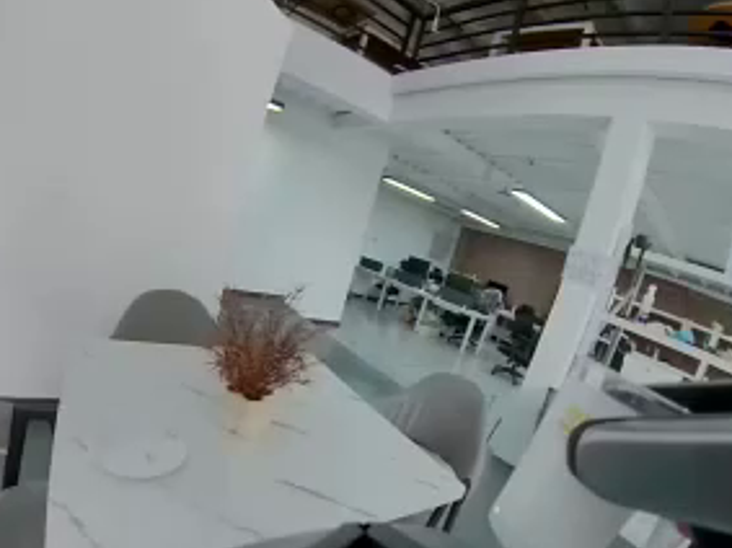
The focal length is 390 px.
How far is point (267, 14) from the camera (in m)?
1.52
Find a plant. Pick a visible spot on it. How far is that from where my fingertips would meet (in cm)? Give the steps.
Where the fingertips would meet: pixel (386, 509), depth: about 11.0 cm
Plant: pixel (262, 352), depth: about 64.6 cm
Ahead = object depth - fingertip depth = 64.6 - 11.0 = 53.6 cm
Right of the fingertips: about -17.3 cm
Down from the fingertips: about -1.5 cm
Distance = sqrt(ahead^2 + right^2 + down^2) = sqrt(53.6^2 + (-17.3)^2 + (-1.5)^2) = 56.3 cm
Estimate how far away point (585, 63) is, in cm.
219.6
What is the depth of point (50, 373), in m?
1.53
